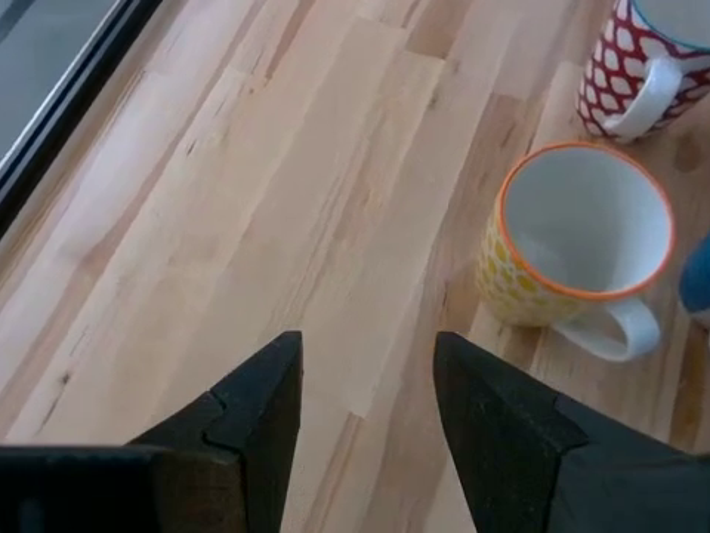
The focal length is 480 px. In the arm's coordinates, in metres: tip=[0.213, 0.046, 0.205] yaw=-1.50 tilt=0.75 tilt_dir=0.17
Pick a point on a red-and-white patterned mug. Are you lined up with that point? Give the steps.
Red-and-white patterned mug: at (675, 43)
Going straight down, the gripper lands at: (379, 429)
Offset right in the image ≈ 0.173 m
Offset up in the image ≈ 0.193 m
Image right, in the arm's axes = (cos(yaw), sin(yaw)) = (cos(-1.50), sin(-1.50)) = (0.071, -0.997)
Image up, in the arm's axes = (-sin(yaw), cos(yaw)) = (0.997, 0.071)
Move = offset right × image right + offset up × image up = 0.173 × (0.071, -0.997) + 0.193 × (0.997, 0.071) = (0.205, -0.159) m
New position = tip + move = (0.213, 0.046) + (0.205, -0.159) = (0.418, -0.113) m
Length of the move = √(0.205² + (-0.159)²) = 0.259 m
Lined up (within 0.02 m)? 0.259 ≥ 0.02, so no
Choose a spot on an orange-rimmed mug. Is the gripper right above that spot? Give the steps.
Orange-rimmed mug: at (576, 249)
Going straight down, the gripper lands at: (379, 429)
Offset right in the image ≈ 0.132 m
Offset up in the image ≈ 0.108 m
Image right, in the arm's axes = (cos(yaw), sin(yaw)) = (cos(-1.50), sin(-1.50)) = (0.071, -0.997)
Image up, in the arm's axes = (-sin(yaw), cos(yaw)) = (0.997, 0.071)
Move = offset right × image right + offset up × image up = 0.132 × (0.071, -0.997) + 0.108 × (0.997, 0.071) = (0.117, -0.124) m
New position = tip + move = (0.213, 0.046) + (0.117, -0.124) = (0.330, -0.078) m
Length of the move = √(0.117² + (-0.124)²) = 0.170 m
Lined up (within 0.02 m)? 0.170 ≥ 0.02, so no
